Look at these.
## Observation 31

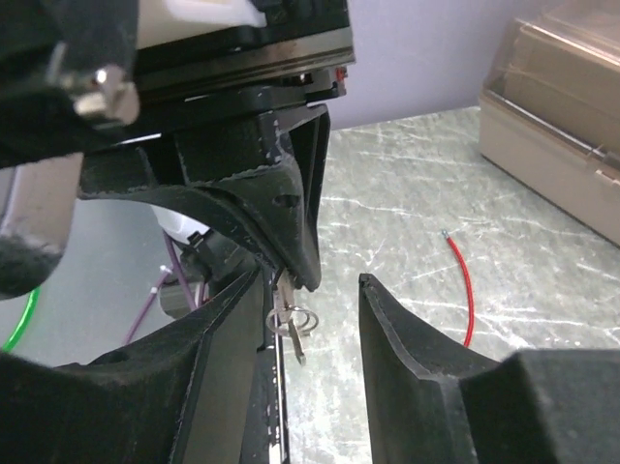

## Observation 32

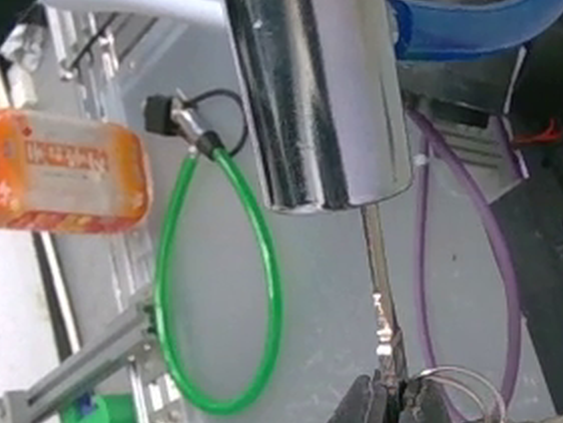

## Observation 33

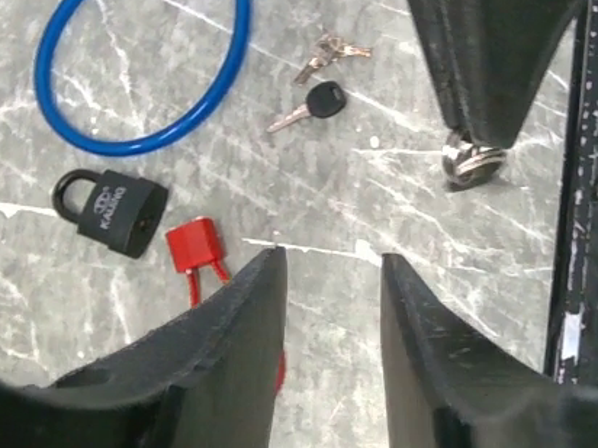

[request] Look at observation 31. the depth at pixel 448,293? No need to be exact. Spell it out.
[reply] Fifty centimetres
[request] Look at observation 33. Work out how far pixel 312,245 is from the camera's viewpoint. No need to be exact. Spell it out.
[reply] Forty-five centimetres
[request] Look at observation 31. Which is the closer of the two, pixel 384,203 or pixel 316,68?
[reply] Pixel 316,68
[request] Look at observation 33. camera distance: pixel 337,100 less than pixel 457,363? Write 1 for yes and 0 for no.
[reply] 0
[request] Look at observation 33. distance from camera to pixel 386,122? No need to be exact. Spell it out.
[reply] Forty-six centimetres
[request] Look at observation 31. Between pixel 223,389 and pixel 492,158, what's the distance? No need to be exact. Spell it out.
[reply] Fifty-nine centimetres
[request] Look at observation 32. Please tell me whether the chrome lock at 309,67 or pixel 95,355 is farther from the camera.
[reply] Pixel 95,355
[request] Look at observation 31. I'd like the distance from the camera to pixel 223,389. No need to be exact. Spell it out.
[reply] Nine centimetres
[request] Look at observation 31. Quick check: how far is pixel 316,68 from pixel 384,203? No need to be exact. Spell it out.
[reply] Fifty-one centimetres
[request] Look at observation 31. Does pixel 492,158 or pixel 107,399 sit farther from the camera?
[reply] Pixel 492,158
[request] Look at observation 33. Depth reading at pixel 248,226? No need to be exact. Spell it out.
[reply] Forty-seven centimetres
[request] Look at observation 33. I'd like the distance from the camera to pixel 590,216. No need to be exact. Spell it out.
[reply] Forty centimetres
